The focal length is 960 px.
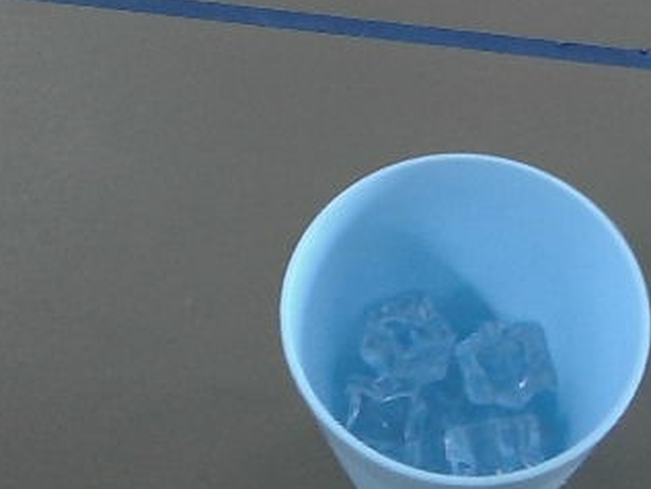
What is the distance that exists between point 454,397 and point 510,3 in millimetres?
182

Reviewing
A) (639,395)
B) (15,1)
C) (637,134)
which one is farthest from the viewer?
(15,1)

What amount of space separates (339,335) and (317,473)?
0.049 m

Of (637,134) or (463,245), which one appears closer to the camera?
(463,245)

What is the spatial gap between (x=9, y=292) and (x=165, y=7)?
12.9 cm

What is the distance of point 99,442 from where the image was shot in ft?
0.919

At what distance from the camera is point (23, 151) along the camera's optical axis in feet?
1.110

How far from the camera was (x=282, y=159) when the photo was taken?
0.330 meters

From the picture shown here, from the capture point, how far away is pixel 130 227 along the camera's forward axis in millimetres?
319

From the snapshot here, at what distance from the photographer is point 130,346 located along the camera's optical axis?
296mm

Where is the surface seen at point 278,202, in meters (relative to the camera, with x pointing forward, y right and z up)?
(0.321, -0.015, 0.014)

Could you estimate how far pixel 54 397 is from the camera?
0.289m

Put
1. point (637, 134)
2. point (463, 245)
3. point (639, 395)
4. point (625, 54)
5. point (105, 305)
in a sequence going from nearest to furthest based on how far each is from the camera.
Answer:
point (463, 245) < point (639, 395) < point (105, 305) < point (637, 134) < point (625, 54)

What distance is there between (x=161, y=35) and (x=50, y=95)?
4.6 centimetres

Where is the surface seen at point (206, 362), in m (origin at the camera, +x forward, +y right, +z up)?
(0.291, -0.034, -0.034)

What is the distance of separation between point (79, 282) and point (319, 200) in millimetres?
79

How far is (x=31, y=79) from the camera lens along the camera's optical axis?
357 millimetres

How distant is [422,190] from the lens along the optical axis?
0.732 feet

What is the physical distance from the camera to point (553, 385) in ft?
0.810

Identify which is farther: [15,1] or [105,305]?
[15,1]

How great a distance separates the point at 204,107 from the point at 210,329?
0.089 meters

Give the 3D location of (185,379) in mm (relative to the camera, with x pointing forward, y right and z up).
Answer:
(289, -40, -39)
